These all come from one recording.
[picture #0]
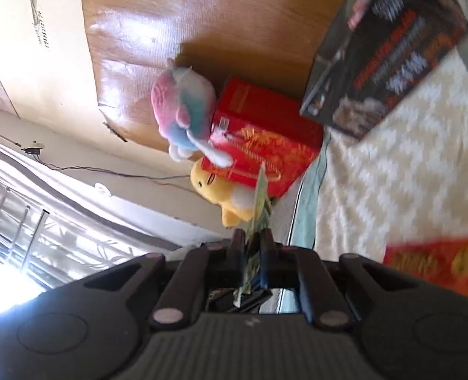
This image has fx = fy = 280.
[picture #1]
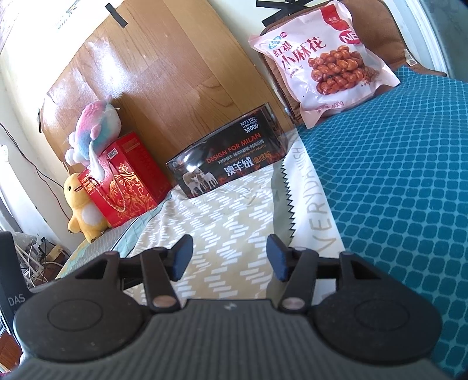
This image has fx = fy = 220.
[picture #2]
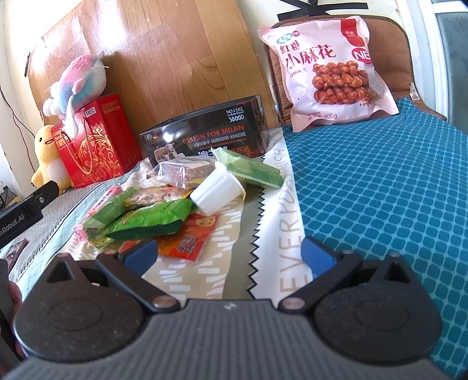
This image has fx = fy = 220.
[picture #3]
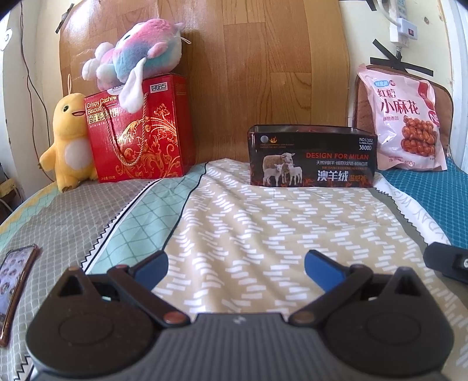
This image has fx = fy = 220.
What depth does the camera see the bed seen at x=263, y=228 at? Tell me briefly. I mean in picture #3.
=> Roughly 22.3 centimeters.
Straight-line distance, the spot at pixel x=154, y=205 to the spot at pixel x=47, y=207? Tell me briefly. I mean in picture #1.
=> Close to 57.1 centimeters.
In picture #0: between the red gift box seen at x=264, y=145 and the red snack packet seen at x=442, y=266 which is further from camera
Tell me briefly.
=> The red gift box lies farther out.
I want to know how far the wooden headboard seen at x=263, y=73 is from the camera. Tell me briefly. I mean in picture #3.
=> Estimated at 38.7 centimeters.
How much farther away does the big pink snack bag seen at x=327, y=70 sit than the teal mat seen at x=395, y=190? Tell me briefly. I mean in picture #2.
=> Around 14.4 centimeters deeper.
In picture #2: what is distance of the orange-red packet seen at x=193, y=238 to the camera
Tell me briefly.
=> The orange-red packet seen at x=193, y=238 sits about 17.9 centimeters away.
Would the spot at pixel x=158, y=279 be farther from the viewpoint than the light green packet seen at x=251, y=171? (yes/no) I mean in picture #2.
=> no
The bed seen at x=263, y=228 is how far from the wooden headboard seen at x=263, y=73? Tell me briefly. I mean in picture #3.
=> Approximately 33.2 centimeters.
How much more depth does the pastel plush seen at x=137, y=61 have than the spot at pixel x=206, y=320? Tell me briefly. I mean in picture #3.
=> Around 21.0 centimeters, I think.
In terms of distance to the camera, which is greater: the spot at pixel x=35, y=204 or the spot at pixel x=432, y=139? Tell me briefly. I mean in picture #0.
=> I think the spot at pixel x=35, y=204.
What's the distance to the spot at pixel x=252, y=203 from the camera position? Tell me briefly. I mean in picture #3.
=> Looks like 27.2 centimeters.
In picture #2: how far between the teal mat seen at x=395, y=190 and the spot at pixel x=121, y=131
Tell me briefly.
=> I get 53.4 centimeters.
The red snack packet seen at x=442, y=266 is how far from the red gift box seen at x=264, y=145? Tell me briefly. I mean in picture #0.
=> About 38.9 centimeters.
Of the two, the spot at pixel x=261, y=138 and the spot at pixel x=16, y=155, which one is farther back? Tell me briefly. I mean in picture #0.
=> The farther one is the spot at pixel x=16, y=155.
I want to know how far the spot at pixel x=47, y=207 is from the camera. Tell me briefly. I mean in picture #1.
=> Around 65.3 centimeters.
